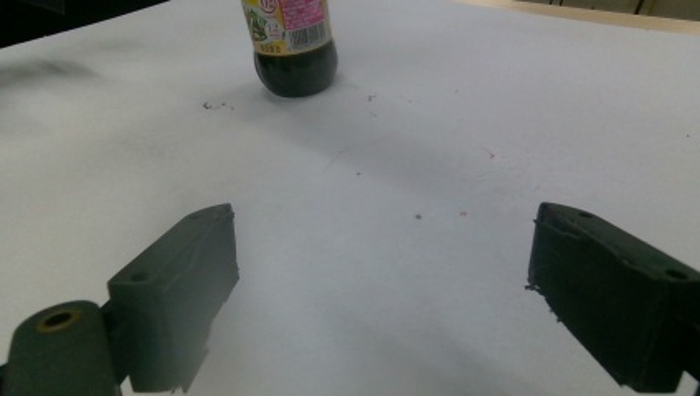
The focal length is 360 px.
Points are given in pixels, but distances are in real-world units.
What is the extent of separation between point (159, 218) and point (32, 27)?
0.530 meters

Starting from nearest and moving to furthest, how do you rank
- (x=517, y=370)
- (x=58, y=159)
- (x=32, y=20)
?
(x=517, y=370), (x=58, y=159), (x=32, y=20)

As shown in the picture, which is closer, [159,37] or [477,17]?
[477,17]

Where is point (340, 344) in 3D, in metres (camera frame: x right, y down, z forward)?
(-0.003, 0.055, 0.136)

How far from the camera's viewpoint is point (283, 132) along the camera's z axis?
0.806 ft

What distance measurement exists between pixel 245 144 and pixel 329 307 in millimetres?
138

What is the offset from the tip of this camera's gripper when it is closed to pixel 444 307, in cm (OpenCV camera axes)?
(2.9, 3.7, 2.9)

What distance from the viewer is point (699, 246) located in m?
0.148

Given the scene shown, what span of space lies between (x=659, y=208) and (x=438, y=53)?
0.684 feet

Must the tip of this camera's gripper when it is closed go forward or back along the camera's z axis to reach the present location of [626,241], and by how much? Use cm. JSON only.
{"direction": "back", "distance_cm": 4.2}

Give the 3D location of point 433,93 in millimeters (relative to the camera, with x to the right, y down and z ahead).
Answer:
(62, -77, 263)

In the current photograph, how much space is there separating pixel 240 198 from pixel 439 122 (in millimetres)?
134

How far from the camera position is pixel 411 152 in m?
0.214

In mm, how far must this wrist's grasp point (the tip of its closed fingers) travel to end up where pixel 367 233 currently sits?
62

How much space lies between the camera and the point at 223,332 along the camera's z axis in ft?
0.473

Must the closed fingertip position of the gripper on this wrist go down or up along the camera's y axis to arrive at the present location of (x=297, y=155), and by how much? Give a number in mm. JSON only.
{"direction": "up", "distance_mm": 33}

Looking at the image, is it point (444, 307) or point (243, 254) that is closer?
point (444, 307)

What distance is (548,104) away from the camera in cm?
23.6

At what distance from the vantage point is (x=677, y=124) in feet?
0.676

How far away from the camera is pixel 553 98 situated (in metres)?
0.241

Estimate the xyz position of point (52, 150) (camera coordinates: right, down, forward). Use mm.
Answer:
(-218, -34, 262)

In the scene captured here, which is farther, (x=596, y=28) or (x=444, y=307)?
(x=596, y=28)

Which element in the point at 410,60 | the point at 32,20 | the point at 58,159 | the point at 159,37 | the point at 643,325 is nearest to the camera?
the point at 643,325

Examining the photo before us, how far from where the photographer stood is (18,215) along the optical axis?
0.211 metres

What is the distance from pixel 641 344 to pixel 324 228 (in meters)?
0.133

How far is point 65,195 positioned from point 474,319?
0.244 m

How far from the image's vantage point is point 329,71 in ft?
0.907
